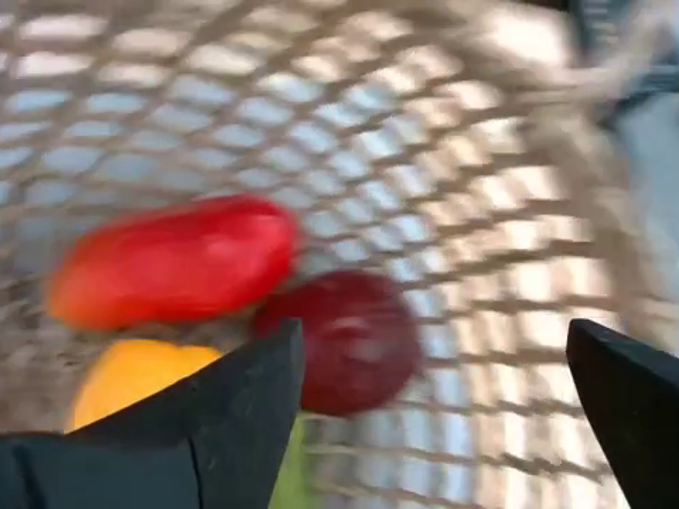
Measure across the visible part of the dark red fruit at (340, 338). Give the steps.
True size ≈ 7.4 cm
Edge pixels: (311, 280), (375, 408)
Size in pixels = √((375 - 311)² + (408 - 280)²) = 143 px
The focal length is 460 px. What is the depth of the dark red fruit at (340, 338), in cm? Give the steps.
Depth = focal length × true size / size in pixels = 460 × 7.4 / 143 = 23.8 cm
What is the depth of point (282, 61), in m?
0.191
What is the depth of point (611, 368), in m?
0.088
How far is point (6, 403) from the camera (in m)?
0.217
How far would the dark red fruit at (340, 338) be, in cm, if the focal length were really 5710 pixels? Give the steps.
Depth = focal length × true size / size in pixels = 5710 × 7.4 / 143 = 295.5 cm
